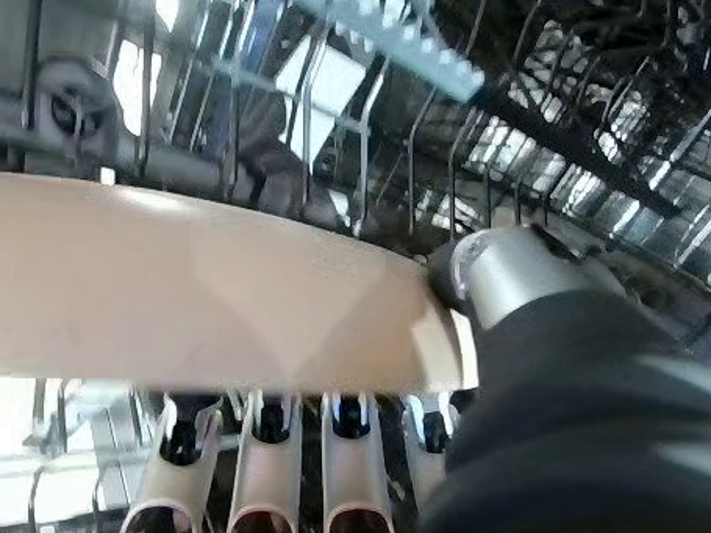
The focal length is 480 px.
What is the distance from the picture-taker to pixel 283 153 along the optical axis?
9.25 inches

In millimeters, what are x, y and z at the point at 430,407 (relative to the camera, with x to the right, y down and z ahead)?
(17, 32, 110)

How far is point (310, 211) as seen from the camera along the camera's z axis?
0.24 m

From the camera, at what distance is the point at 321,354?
0.09 metres

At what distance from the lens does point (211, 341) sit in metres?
0.09

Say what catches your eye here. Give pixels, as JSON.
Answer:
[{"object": "cream plate", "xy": [110, 296]}]

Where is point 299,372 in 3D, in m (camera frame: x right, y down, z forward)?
(-0.011, 0.020, 0.089)

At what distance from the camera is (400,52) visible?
0.555 ft

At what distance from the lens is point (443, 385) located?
0.10 m

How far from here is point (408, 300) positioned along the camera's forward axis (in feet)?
0.36

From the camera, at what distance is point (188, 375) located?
8.4 cm
